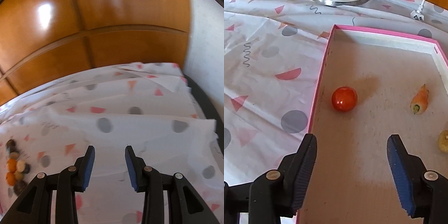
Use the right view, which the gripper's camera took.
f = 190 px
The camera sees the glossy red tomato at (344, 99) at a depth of 8 inches.
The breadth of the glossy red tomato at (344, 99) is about 1 inch.
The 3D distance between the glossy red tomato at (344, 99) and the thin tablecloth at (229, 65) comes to 8 inches.
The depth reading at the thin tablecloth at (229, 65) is 10 inches.
